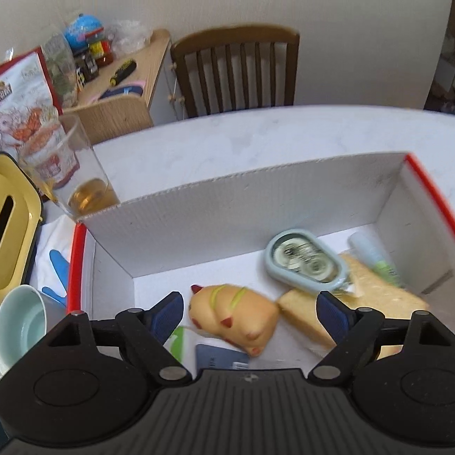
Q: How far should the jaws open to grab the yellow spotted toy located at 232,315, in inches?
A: 2
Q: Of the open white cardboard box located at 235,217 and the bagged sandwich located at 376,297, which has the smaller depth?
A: bagged sandwich
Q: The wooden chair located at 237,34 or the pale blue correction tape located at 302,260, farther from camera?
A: wooden chair
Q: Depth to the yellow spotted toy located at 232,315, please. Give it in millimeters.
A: 188
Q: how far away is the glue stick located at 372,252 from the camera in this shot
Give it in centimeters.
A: 24
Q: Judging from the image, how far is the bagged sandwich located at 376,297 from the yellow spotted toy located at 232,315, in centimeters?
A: 11
